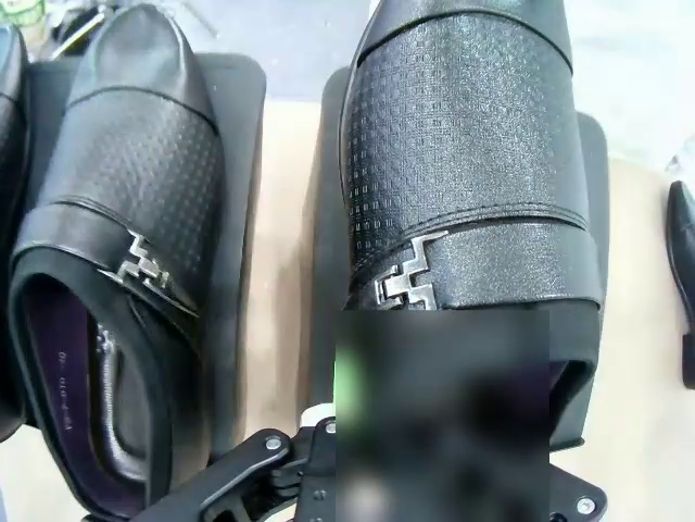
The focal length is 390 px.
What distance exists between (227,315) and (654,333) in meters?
0.456

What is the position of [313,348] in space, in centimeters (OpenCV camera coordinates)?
(-1.9, 4.8, 22.1)

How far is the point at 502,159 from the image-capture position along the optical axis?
111 mm

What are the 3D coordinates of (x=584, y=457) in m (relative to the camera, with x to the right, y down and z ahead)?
(0.244, 0.198, 0.315)

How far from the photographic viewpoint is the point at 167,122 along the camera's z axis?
0.167 meters

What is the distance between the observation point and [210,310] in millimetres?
207

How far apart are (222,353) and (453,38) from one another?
19.4 centimetres

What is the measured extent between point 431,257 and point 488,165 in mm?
33

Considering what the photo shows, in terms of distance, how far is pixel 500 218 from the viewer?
0.107 meters

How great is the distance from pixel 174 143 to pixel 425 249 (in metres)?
0.128

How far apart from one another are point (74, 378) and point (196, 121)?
0.143 m

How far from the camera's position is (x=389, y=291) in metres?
0.116

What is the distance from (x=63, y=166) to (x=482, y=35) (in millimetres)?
179

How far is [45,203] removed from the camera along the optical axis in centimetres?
12.8

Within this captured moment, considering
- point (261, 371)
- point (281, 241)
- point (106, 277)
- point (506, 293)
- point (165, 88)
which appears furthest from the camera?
point (281, 241)

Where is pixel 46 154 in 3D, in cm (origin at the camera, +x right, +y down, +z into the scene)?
(-19.1, -6.9, 19.0)

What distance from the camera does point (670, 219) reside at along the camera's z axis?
0.381 metres

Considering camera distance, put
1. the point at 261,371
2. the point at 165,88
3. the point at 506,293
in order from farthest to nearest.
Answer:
the point at 261,371, the point at 165,88, the point at 506,293

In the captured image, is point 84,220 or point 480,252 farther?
point 84,220

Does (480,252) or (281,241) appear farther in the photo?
(281,241)

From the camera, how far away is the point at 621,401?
0.333m

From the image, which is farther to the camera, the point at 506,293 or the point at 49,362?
the point at 49,362

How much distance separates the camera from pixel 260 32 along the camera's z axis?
934 millimetres
